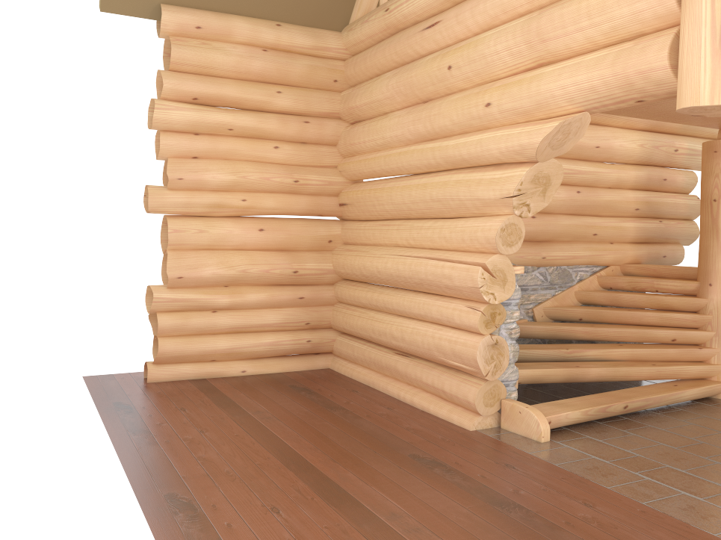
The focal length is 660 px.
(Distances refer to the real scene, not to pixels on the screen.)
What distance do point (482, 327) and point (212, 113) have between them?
407 cm

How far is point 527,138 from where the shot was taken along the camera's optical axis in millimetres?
5439

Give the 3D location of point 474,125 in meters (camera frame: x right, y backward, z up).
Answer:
(1.06, -6.14, 1.34)

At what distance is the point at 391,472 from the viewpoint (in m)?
5.00

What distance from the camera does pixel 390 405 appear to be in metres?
6.92

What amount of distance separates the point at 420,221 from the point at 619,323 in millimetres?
2806

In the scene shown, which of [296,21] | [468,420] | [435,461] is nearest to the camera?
[435,461]

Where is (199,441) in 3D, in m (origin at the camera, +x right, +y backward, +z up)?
(-1.38, -5.66, -1.46)

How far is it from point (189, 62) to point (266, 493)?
204 inches

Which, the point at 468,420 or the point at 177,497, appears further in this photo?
the point at 468,420

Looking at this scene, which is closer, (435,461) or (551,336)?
(435,461)

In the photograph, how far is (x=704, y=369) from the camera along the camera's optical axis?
291 inches

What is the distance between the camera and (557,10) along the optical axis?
5095 millimetres

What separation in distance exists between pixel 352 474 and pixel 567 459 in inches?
70.0

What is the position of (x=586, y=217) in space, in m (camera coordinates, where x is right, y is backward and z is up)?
(2.81, -8.26, 0.65)

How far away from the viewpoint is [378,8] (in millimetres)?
7748

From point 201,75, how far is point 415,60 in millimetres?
2530

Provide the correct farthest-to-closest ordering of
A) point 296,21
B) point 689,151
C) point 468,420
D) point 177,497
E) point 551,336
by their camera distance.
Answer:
point 689,151
point 296,21
point 551,336
point 468,420
point 177,497

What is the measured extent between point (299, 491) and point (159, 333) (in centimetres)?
380

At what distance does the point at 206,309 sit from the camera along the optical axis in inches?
317

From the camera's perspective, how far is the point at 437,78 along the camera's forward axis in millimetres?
6599

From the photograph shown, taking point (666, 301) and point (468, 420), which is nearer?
point (468, 420)

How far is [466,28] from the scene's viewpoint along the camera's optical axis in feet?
20.6
